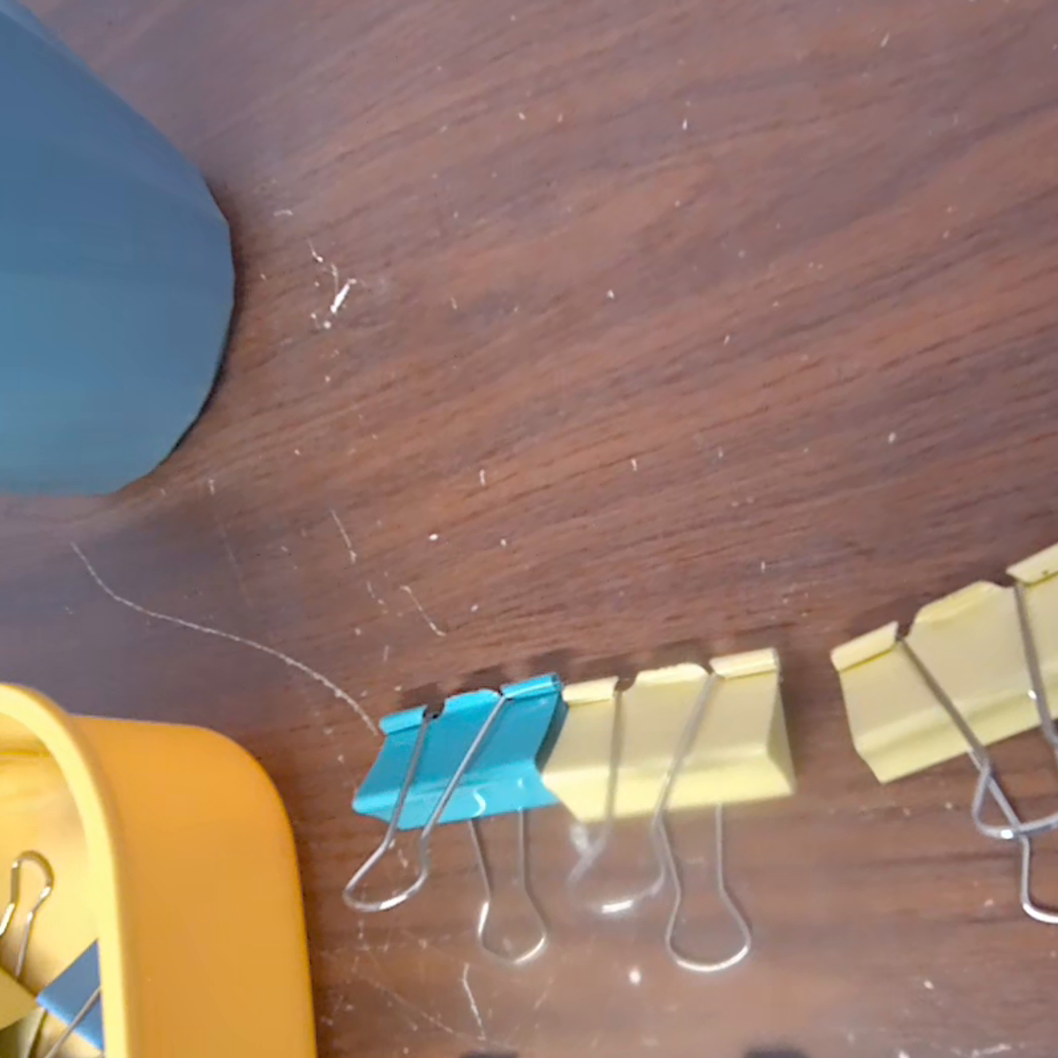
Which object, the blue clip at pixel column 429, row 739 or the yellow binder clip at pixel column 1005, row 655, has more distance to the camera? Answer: blue clip
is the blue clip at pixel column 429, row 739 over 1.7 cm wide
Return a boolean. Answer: True
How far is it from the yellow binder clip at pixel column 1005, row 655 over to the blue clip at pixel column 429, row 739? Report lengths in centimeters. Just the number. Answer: 12.8
